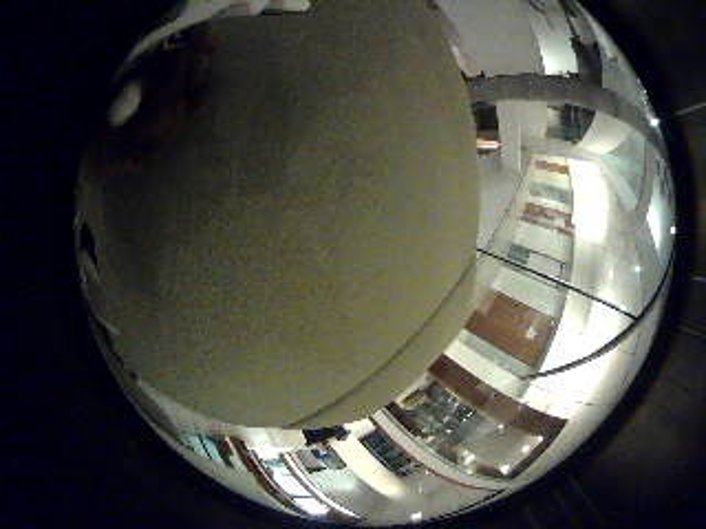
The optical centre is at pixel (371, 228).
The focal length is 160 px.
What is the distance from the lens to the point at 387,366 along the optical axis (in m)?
0.30

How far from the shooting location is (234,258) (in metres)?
0.09

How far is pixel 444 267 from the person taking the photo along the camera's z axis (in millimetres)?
287

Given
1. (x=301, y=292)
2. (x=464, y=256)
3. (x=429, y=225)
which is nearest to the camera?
(x=301, y=292)

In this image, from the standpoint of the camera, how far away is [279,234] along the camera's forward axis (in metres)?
0.11

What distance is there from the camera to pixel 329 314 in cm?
15.3

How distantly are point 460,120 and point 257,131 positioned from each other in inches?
9.70

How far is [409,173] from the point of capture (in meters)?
0.16

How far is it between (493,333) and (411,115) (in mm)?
3852

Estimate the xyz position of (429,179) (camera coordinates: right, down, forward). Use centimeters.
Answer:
(6.4, -5.1, 18.7)

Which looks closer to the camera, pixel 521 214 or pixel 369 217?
pixel 369 217

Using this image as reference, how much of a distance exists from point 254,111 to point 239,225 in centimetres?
7.2

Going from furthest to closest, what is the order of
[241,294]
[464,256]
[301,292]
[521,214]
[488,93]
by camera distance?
[521,214]
[488,93]
[464,256]
[301,292]
[241,294]

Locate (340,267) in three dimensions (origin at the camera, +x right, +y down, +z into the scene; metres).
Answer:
(-0.030, 0.040, 0.146)

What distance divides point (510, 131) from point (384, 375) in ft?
17.90

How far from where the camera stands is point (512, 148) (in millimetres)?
3502

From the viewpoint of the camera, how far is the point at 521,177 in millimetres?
3470

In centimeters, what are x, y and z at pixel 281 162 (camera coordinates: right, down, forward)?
(-5.9, -3.9, 9.4)

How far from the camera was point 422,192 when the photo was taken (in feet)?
0.61

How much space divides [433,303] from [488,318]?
3586 millimetres

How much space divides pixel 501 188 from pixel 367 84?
14.800 ft

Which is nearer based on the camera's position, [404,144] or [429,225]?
[404,144]

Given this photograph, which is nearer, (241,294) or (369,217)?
(241,294)
